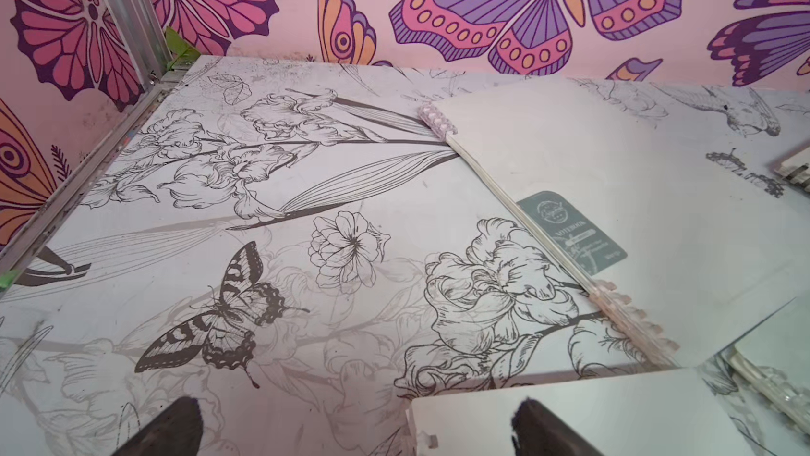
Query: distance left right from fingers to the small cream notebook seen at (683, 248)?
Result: Right 216 mm
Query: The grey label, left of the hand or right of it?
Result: Right
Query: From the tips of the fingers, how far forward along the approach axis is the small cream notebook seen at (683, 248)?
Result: ~125 mm
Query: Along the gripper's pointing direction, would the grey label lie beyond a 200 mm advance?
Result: No
